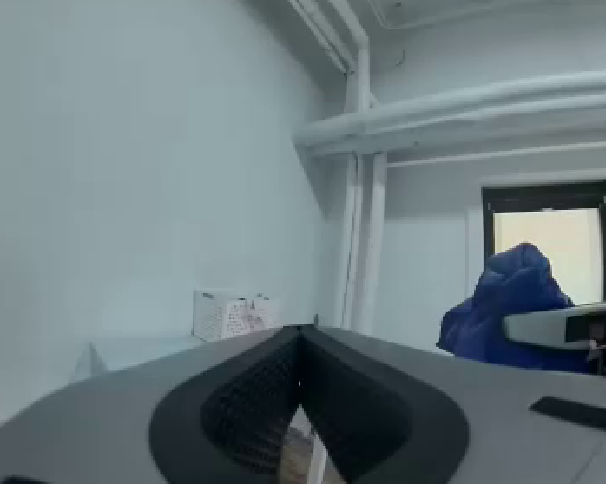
Operator: Range to the cloth at (x=514, y=306)? Report lengths in cm.
Robot: around 19 cm
Operator: Camera distance of the point at (x=450, y=186)? Report lengths in cm.
Robot: around 161 cm
Operator: Kindly provide the distance between the point at (x=162, y=207) and the cloth at (x=514, y=306). Report lengths in cm.
Robot: around 116 cm
Operator: Of the point at (x=349, y=78) and the point at (x=447, y=82), which lies nearer to the camera?
Robot: the point at (x=447, y=82)
Operator: Estimate how far from the lens the point at (x=106, y=176) is. Report lengths in cm.
Robot: around 83 cm
Operator: Kindly provide the distance between the point at (x=450, y=186) and the point at (x=447, y=82). Report lengths in cm.
Robot: around 76 cm
Operator: Please determine how far apart the point at (x=349, y=78) and the point at (x=106, y=176) are. Report lengths in cm.
Robot: around 182 cm
Operator: What is the depth value of the point at (x=287, y=318)? Report lengths in cm.
Robot: around 176 cm
